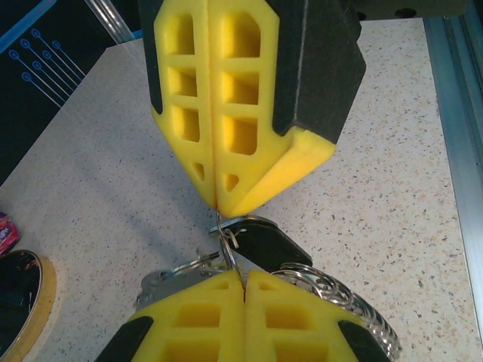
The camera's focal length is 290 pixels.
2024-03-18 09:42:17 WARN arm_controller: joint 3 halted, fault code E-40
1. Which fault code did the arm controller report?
The arm controller reported fault code E-40.
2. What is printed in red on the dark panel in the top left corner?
The pattern on that dark panel is blue, not red.
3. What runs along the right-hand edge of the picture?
A metal rail
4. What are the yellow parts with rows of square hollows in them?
Gripper fingers
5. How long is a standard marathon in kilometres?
A standard marathon is about 42.2 kilometres long.
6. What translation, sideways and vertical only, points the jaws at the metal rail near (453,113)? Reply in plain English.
20.6 cm to the right and 0.1 cm up to line up with the metal rail near (453,113).
